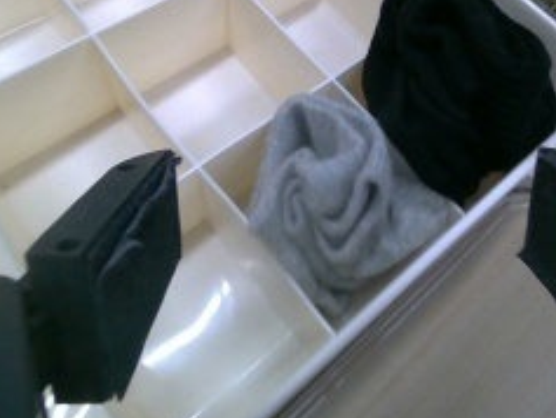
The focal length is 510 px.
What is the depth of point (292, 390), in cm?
11.0
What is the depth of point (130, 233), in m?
0.08
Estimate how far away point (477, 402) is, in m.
0.18
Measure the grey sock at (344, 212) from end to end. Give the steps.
True size: about 5.7 cm
Edges: (270, 130), (391, 264)
Apparent size = sqrt((391 - 270)^2 + (264 - 130)^2) = 181 px
